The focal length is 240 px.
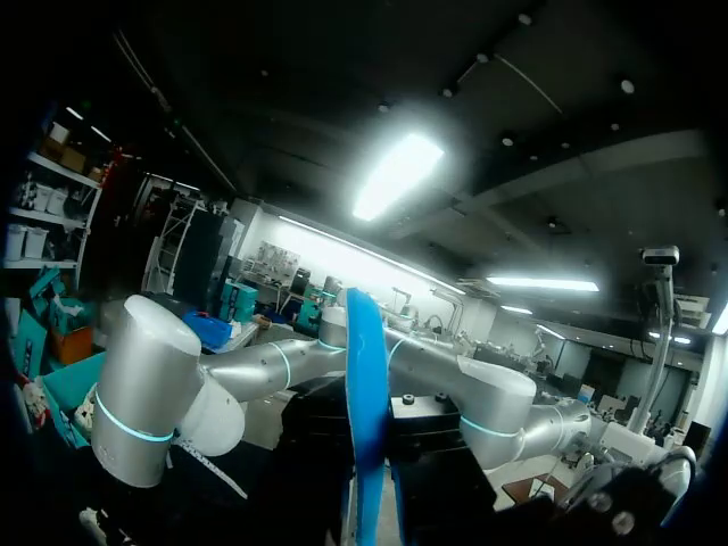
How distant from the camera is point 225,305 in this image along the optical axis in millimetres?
1582

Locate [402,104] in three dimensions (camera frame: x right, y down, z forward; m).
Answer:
(0.214, -1.532, 1.631)

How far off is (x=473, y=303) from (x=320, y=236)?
379.0 centimetres

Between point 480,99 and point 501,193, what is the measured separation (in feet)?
3.285

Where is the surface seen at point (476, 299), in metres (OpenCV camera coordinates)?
(2.237, 0.376, 5.113)

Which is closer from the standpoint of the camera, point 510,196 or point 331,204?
point 510,196

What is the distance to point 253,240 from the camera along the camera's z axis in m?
5.048

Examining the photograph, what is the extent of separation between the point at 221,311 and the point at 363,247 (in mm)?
3924

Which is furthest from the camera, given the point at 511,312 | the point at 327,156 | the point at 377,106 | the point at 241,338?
the point at 511,312

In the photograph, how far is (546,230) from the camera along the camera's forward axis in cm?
247.7

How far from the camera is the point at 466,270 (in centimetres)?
502.5

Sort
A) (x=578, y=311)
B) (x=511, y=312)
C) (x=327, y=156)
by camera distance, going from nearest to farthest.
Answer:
(x=327, y=156), (x=578, y=311), (x=511, y=312)

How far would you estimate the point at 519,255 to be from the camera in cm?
348.3

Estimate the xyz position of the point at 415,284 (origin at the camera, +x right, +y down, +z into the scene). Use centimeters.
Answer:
(88.7, 4.2, 546.5)

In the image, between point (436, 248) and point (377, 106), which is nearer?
point (377, 106)

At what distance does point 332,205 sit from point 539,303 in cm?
495.8

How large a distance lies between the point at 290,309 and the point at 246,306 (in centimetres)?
328.7

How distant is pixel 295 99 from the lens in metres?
1.788

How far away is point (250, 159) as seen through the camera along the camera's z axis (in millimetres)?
3674

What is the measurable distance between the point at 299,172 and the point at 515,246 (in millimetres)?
3810

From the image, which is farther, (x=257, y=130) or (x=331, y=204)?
(x=331, y=204)

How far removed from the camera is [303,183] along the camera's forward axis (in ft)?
13.796

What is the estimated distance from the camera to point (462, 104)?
138.2 centimetres
